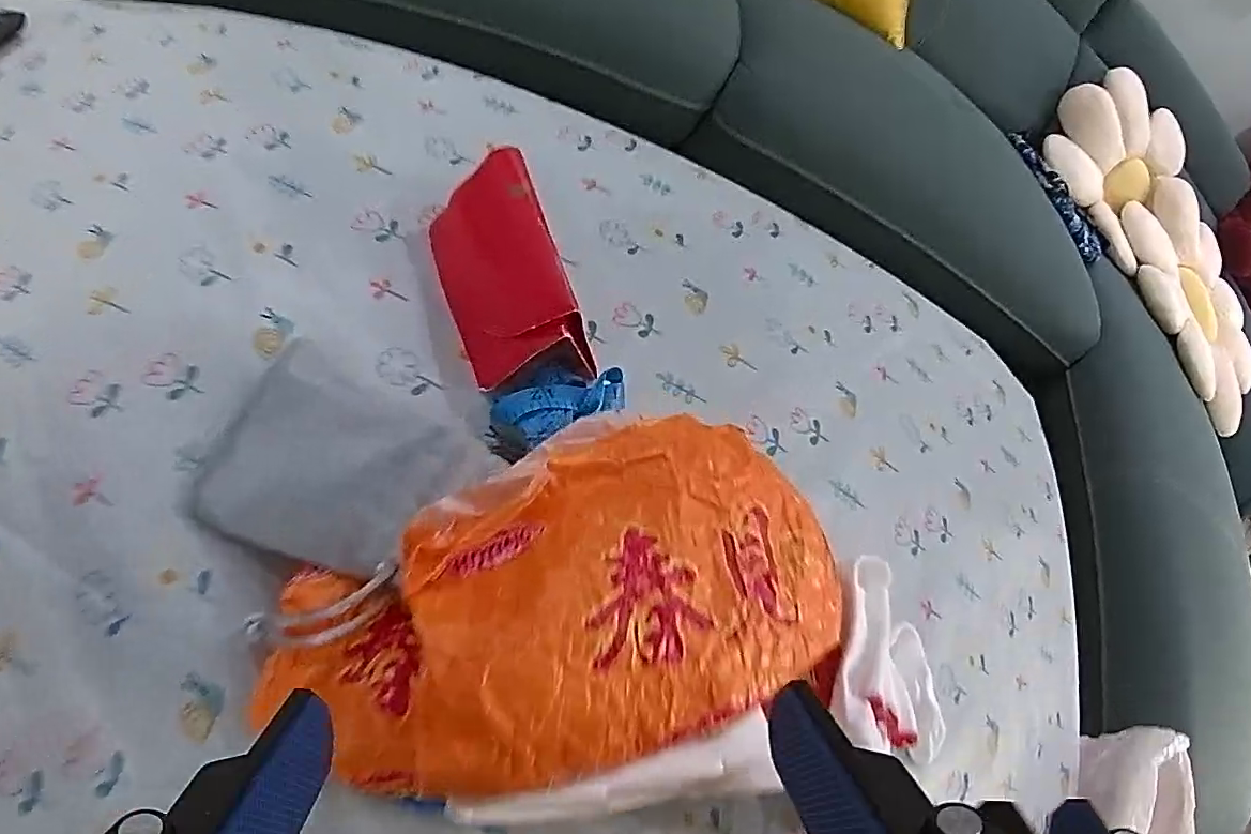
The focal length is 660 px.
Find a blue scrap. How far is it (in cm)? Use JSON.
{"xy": [561, 399], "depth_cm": 23.4}
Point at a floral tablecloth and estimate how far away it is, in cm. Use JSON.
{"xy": [9, 373], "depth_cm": 18.1}
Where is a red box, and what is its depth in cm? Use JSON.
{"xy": [507, 276], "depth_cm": 23.4}
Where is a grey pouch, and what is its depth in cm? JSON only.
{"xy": [331, 458], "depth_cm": 20.4}
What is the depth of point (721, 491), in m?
0.170
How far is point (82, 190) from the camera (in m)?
0.214
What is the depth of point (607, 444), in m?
0.169
